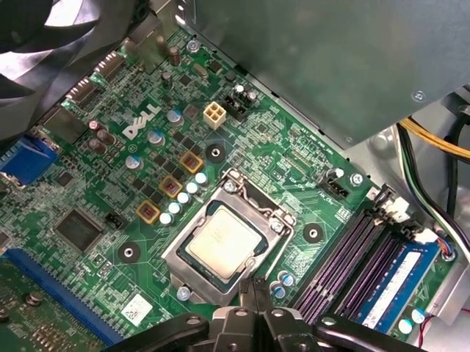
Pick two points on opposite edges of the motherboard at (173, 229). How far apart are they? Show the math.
Physical size ≈ 16.3 cm
Edges: (91, 325), (281, 106)
Size in the image = √((281 - 91)² + (325 - 106)²) = 290 px
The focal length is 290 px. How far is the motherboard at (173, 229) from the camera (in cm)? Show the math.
Depth = focal length × physical size / size in the image = 290 × 16.3 / 290 = 16.3 cm
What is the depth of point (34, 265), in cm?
15.2
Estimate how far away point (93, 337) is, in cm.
14.0
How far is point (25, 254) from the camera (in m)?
0.155
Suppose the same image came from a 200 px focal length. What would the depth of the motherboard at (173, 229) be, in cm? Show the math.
Depth = focal length × physical size / size in the image = 200 × 16.3 / 290 = 11.2 cm
